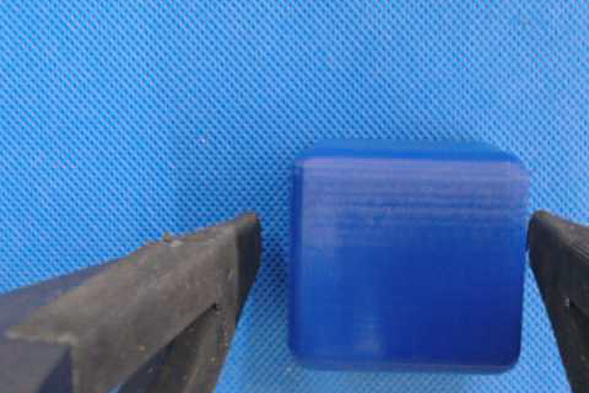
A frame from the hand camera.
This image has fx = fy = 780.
* **gripper opening for the blue block located at column 408, row 263:** 4.2 cm.
* **the blue block located at column 408, row 263 depth from viewpoint:** 13.8 cm.
